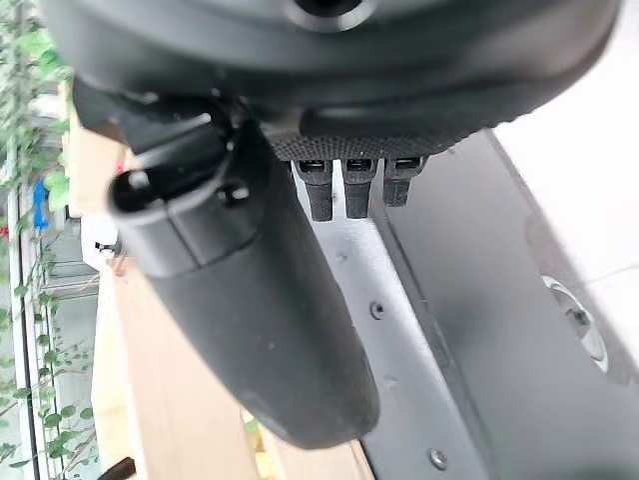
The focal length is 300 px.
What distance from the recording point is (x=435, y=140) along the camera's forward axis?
0.231 feet

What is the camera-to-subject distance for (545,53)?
4.6cm

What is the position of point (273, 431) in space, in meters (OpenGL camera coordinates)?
(-0.013, -0.051, -0.087)

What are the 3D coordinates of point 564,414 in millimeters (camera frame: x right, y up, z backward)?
(250, -162, -299)

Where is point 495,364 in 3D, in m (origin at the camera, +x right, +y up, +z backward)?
(0.164, -0.102, -0.273)

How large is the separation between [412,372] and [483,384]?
8.3cm

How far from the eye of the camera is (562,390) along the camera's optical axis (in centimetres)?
31.9

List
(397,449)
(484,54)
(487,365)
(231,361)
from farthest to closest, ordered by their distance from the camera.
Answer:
(487,365), (397,449), (231,361), (484,54)

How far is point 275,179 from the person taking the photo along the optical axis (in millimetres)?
61

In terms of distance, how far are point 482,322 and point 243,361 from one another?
0.290m

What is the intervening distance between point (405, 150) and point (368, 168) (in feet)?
0.161

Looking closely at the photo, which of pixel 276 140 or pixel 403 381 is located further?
pixel 403 381

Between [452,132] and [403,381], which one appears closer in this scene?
[452,132]

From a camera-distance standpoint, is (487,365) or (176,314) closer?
(176,314)

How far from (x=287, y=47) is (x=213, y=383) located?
0.230 m

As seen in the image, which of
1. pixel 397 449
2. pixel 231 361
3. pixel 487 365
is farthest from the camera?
pixel 487 365

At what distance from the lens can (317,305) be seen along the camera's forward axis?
2.86 inches

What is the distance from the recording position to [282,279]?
6.4 cm

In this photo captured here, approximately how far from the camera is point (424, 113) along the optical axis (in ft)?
0.179

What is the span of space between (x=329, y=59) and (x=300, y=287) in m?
0.044

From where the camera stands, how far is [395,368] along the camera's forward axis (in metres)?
0.207

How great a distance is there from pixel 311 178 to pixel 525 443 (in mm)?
282

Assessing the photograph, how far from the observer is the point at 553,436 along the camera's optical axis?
0.884 ft
